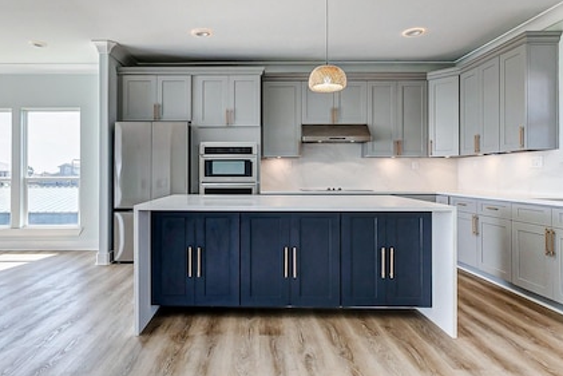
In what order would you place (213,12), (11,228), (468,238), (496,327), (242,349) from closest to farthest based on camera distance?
(242,349) < (496,327) < (213,12) < (468,238) < (11,228)

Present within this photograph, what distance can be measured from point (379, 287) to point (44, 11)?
396 centimetres

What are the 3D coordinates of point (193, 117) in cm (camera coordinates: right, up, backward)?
(-121, 97, -513)

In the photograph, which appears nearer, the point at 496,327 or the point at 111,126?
the point at 496,327

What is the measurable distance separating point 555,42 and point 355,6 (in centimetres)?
201

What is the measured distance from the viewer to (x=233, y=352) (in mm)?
2401

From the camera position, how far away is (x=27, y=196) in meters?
5.49

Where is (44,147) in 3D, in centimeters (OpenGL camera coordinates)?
(-359, 61, -553)

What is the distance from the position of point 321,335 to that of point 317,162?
334 cm

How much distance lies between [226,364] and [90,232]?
13.7ft

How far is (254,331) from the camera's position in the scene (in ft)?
9.01

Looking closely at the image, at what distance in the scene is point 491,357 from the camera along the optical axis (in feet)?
8.10

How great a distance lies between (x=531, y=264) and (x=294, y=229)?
213 centimetres

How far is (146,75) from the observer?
198 inches

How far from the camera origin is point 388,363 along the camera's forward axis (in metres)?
2.34

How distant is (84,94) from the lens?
5505 millimetres

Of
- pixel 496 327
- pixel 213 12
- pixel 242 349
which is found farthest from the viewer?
pixel 213 12

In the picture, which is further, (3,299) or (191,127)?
(191,127)

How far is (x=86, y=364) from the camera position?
2.19m

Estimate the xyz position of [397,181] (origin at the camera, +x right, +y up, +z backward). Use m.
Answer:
(1.68, 0.11, -5.86)

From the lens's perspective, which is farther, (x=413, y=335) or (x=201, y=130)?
(x=201, y=130)

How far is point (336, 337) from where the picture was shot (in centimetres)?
267

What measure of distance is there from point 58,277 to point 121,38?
2.82 m
